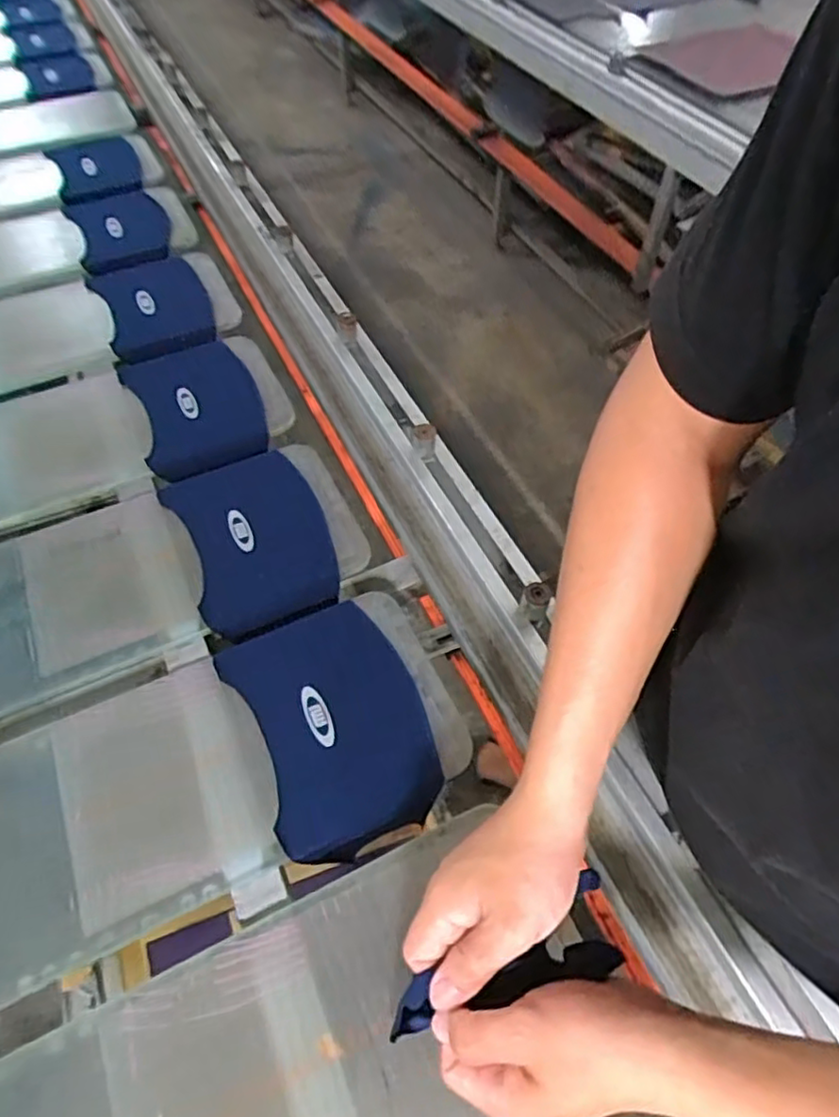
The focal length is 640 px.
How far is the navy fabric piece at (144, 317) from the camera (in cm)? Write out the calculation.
Opposite edges: (111, 342), (213, 312)
True size ≈ 15.2 cm
Apparent size = √((213 − 111)² + (342 − 312)²) = 106 px
Depth = focal length × true size / apparent size = 640 × 15.2 / 106 = 91.8 cm
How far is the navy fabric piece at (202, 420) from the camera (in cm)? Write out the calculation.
Opposite edges: (146, 459), (266, 419)
True size ≈ 15.8 cm
Apparent size = √((266 − 146)² + (459 − 419)²) = 126 px
Depth = focal length × true size / apparent size = 640 × 15.8 / 126 = 80.3 cm
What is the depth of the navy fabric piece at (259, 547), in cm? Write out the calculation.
Opposite edges: (227, 467), (284, 623)
True size ≈ 18.1 cm
Apparent size = √((284 − 227)² + (623 − 467)²) = 166 px
Depth = focal length × true size / apparent size = 640 × 18.1 / 166 = 69.8 cm
